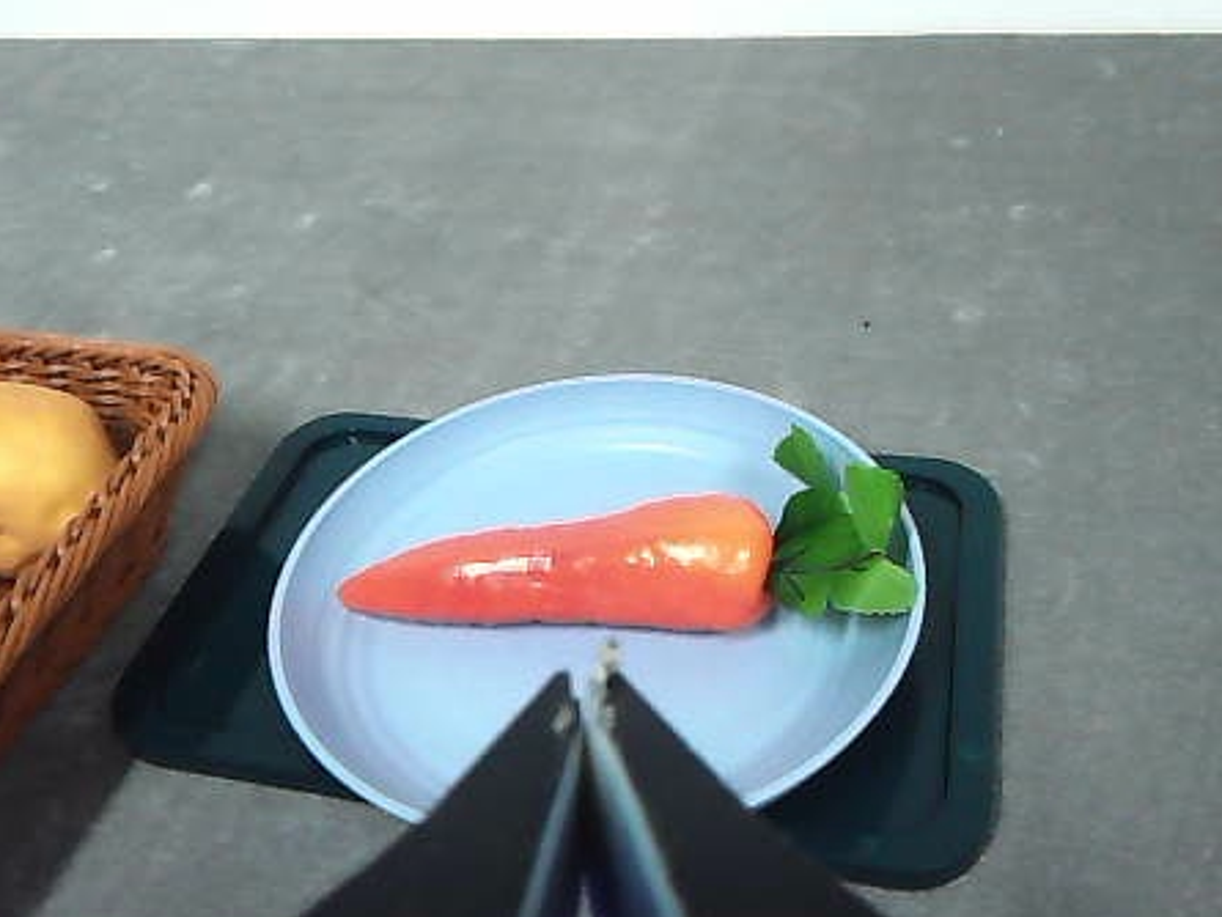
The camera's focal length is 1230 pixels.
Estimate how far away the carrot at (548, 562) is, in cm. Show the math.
Actual size ≈ 12.5 cm
Endpoints: (374, 562), (767, 562)
Size in the image = 767 - 374 = 393 px
Distance from the camera = focal length × actual size / size in the image = 1230 × 12.5 / 393 = 39.1 cm
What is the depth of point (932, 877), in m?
0.321
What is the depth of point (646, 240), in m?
0.582
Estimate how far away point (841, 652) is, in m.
0.369
